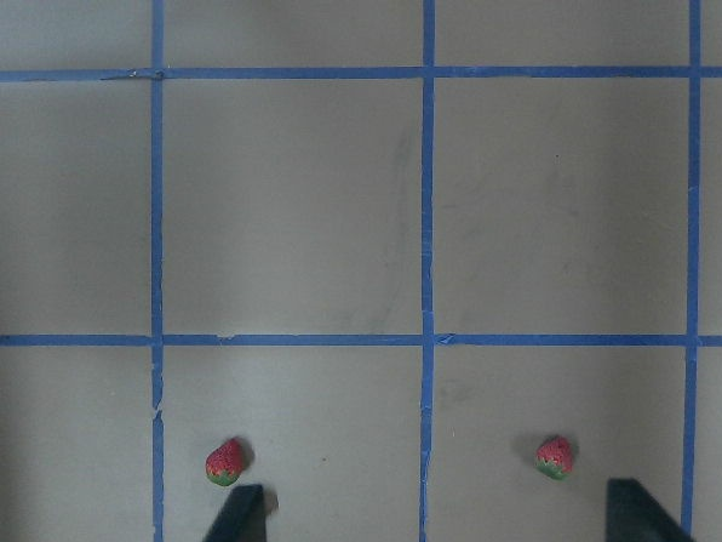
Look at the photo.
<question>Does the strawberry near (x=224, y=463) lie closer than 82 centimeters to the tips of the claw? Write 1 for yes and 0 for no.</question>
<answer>1</answer>
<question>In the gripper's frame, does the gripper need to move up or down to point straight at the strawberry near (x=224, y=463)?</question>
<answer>down</answer>
